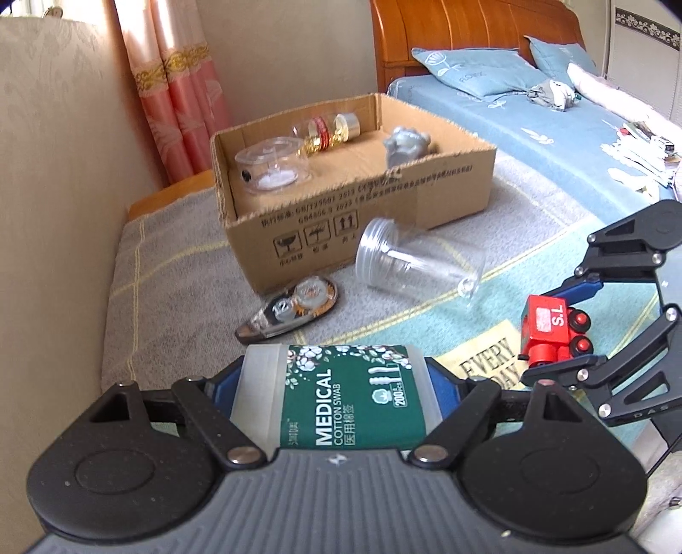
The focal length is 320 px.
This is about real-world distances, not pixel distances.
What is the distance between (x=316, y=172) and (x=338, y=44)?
1.221 meters

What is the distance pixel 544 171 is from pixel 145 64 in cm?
96.2

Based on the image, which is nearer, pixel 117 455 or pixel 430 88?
pixel 117 455

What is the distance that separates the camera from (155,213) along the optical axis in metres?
0.385

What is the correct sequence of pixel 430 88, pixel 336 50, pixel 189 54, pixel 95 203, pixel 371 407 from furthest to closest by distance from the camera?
pixel 336 50 → pixel 430 88 → pixel 189 54 → pixel 95 203 → pixel 371 407

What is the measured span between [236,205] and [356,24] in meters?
1.344

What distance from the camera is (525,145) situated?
674 mm

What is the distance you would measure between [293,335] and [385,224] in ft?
0.355

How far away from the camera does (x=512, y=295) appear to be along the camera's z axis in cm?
23.7

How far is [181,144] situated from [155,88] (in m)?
0.157

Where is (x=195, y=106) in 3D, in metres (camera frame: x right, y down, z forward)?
(-0.322, -0.408, 0.585)

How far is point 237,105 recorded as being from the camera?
1.179 metres

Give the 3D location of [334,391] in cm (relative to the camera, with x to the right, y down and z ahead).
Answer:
(-0.1, 4.1, 12.0)

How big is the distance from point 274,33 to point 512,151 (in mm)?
1064

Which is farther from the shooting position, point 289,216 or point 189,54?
point 189,54

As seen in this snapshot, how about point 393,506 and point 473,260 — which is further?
point 473,260

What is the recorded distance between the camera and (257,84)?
1148 mm

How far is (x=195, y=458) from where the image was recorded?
0.176 feet

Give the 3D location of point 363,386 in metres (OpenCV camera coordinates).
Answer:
(0.010, 0.040, 0.122)

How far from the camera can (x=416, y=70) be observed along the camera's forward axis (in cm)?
115.0

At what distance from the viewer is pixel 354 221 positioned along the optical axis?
0.248m

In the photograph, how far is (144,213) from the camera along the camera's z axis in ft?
1.304

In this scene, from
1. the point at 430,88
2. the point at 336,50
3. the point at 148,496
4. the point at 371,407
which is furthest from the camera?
the point at 336,50
